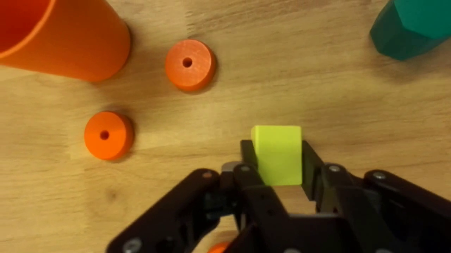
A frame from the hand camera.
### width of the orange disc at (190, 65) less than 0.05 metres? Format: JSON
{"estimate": true}

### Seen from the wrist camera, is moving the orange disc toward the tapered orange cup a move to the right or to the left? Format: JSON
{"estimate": "left"}

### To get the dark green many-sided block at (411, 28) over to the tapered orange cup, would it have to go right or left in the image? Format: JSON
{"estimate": "left"}

